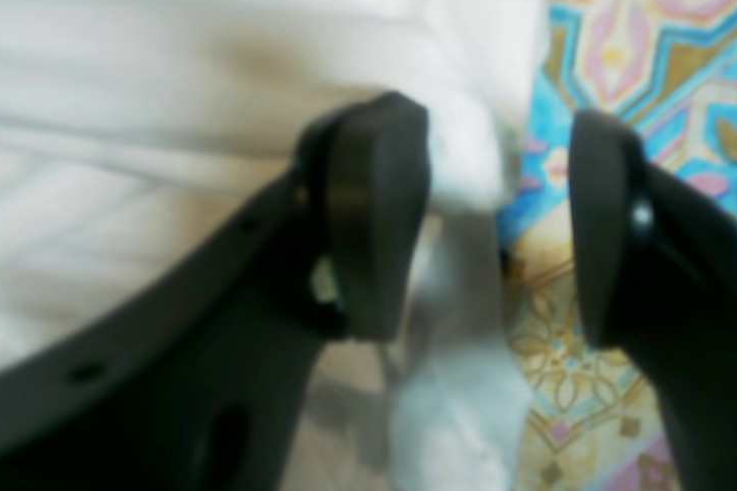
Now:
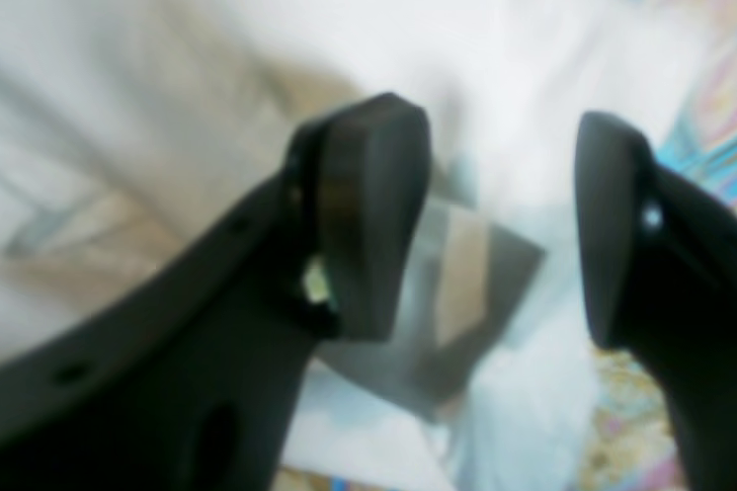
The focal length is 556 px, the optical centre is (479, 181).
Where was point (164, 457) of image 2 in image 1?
on the gripper
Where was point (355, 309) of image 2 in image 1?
on the gripper
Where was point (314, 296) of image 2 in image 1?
on the gripper
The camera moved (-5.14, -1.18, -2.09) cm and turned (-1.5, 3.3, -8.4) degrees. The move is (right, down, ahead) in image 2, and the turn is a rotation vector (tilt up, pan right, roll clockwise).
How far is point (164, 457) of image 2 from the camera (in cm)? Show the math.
Match in image 1: it moves with the camera, so can't triangulate
Depth by eye ≈ 6.1 cm
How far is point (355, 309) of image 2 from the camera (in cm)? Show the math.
Match in image 1: it moves with the camera, so can't triangulate
Depth by eye ≈ 9.2 cm
